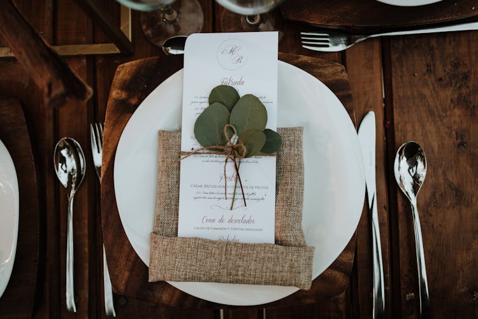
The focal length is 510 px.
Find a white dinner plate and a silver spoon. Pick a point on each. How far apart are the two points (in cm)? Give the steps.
White dinner plate: pixel (318, 162), depth ≈ 53.3 cm
Silver spoon: pixel (71, 182), depth ≈ 66.8 cm
Gap in the image plane ≈ 30.5 cm
Depth gap = 66.8 - 53.3 = 13.5 cm
Straight-line distance = √(gap in the image plane² + depth gap²) = √(30.5² + 13.5²) = 33.4 cm
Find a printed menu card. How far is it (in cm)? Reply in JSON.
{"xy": [210, 169], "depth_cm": 53.6}
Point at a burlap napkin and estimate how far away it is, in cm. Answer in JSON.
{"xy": [229, 253], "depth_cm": 51.6}
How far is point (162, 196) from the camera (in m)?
0.534
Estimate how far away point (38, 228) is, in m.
0.657
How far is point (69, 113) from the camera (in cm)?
69.5
